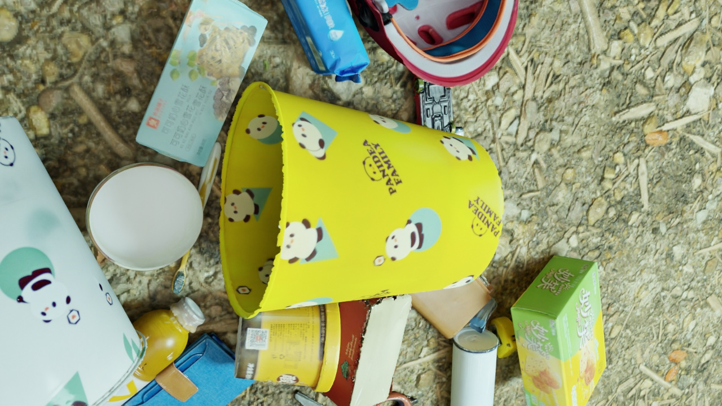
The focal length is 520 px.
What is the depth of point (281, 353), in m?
0.580
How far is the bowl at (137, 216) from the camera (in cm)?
55.6
